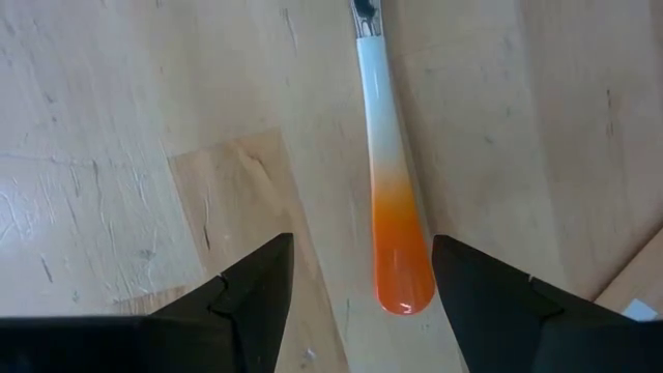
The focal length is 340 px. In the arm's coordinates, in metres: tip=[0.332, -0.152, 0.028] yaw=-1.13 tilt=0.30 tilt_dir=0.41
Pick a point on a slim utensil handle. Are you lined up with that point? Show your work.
Slim utensil handle: pixel (404, 274)
Spot straight below the gripper: (360, 236)
Error right in the image: about 0.016 m
Error up in the image: about -0.013 m
Image right, in the arm's axes = (cos(yaw), sin(yaw)) = (cos(-1.13), sin(-1.13)) = (0.427, -0.904)
Image up, in the arm's axes = (-sin(yaw), cos(yaw)) = (0.904, 0.427)
Move = error right * image right + error up * image up = 0.016 * (0.427, -0.904) + (-0.013) * (0.904, 0.427) = (-0.005, -0.020) m
Goal = tip + move = (0.332, -0.152) + (-0.005, -0.020) = (0.327, -0.172) m
Distance to move = sqrt((-0.005)^2 + (-0.020)^2) = 0.021 m
Lined up (within 0.02 m)? 0.021 >= 0.02, so no
